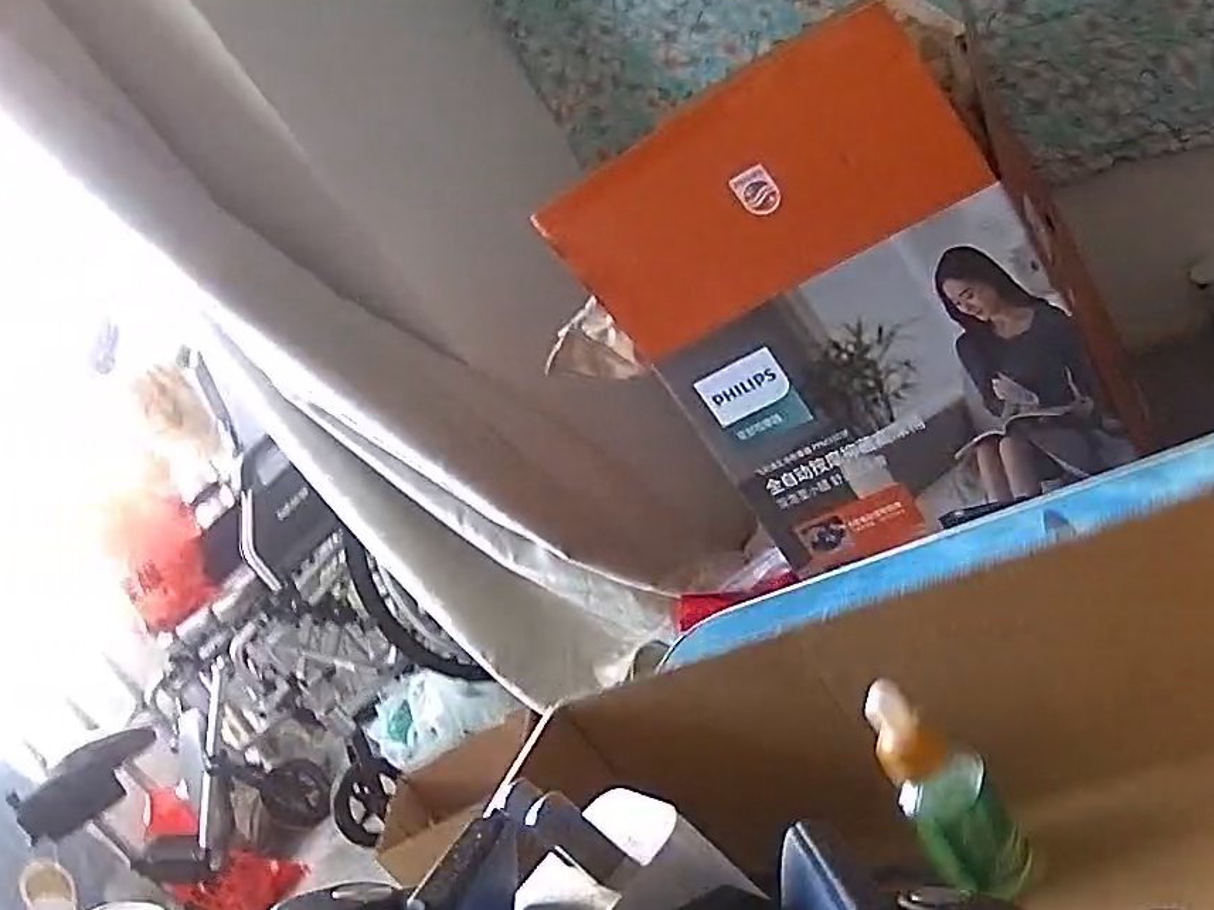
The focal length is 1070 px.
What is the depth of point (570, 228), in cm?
107.3
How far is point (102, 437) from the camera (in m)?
2.357
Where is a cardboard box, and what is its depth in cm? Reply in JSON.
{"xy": [1169, 641], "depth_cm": 33.3}
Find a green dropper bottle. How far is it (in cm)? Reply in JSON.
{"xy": [955, 802], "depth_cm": 35.6}
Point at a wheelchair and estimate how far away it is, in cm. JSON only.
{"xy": [261, 656], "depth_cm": 189.1}
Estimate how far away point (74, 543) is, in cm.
225.4
